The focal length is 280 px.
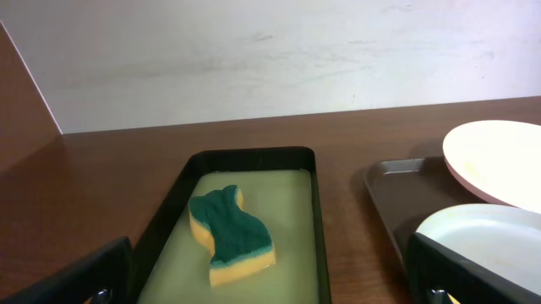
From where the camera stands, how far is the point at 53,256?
1.068 feet

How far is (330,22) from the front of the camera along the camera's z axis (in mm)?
520

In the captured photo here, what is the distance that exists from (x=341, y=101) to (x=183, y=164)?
0.355 m

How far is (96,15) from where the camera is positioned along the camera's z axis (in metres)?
0.527

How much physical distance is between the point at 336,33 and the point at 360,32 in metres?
0.046

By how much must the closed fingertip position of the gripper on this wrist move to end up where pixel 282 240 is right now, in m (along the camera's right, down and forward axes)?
(0.014, 0.064, 0.213)

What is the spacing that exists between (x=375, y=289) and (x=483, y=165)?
0.258 meters

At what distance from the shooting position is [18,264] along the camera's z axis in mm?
319

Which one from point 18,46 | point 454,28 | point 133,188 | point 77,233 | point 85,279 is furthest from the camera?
point 18,46

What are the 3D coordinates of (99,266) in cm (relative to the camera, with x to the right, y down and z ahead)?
(-4.8, 3.2, 7.5)

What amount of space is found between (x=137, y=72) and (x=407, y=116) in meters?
0.571

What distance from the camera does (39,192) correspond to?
45.1 cm

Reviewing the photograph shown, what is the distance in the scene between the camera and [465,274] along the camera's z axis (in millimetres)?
68

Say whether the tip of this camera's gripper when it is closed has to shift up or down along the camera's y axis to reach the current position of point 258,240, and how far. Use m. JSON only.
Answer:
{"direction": "down", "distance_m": 0.052}

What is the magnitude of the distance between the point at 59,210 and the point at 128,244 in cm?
41.4

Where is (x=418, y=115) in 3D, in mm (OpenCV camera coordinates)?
(302, -77, 559)

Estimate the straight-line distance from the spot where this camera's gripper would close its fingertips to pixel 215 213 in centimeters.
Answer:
22.5

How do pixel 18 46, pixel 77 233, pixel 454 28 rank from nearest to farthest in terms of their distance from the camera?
pixel 77 233 < pixel 454 28 < pixel 18 46

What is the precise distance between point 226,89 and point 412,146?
382 millimetres

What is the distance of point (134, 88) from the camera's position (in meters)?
0.599

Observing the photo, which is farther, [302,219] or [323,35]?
[323,35]

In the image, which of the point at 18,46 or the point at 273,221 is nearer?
the point at 273,221

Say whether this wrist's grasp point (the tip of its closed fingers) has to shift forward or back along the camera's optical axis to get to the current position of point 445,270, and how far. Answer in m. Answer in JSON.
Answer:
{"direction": "back", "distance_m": 0.021}

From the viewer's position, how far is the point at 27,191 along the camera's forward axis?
461 mm

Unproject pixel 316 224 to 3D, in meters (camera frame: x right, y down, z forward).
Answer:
(0.051, 0.080, 0.308)

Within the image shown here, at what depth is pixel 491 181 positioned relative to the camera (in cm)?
35.3

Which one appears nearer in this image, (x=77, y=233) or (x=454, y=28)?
(x=77, y=233)
